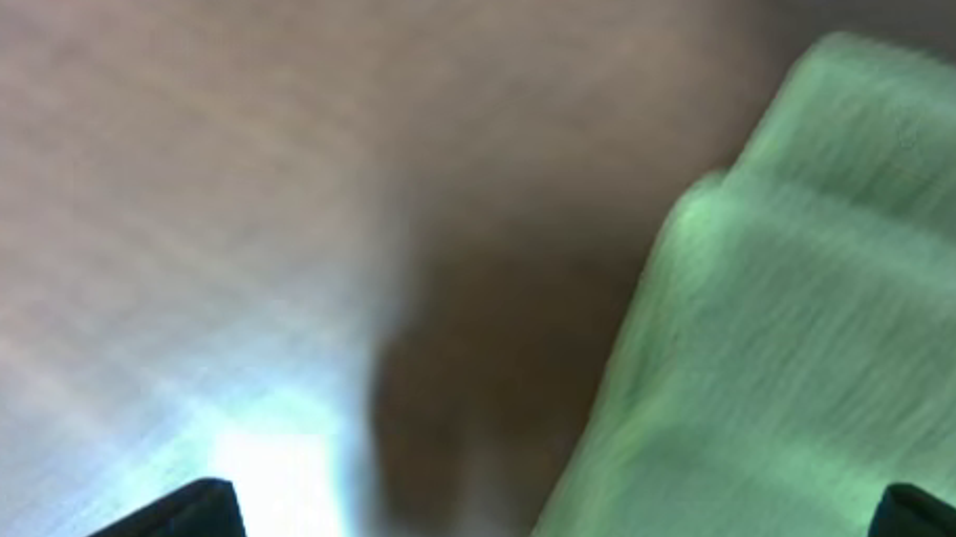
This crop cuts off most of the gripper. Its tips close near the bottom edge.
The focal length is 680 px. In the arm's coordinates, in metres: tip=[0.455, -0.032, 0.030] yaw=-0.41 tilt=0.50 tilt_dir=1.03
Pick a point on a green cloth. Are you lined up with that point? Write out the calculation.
Green cloth: pixel (923, 315)
Spot straight below the gripper: (529, 456)
Error right in the image ~ 0.079 m
Error up in the image ~ 0.028 m
Image right, in the arm's axes = (cos(yaw), sin(yaw)) = (cos(-0.41), sin(-0.41)) = (0.917, -0.399)
Image up, in the arm's axes = (-sin(yaw), cos(yaw)) = (0.399, 0.917)
Move = error right * image right + error up * image up = 0.079 * (0.917, -0.399) + 0.028 * (0.399, 0.917) = (0.084, -0.006) m
Goal = tip + move = (0.455, -0.032) + (0.084, -0.006) = (0.539, -0.038) m
Distance to move = sqrt(0.084**2 + (-0.006)**2) = 0.084 m
Lined up (within 0.02 m)? 0.084 >= 0.02, so no
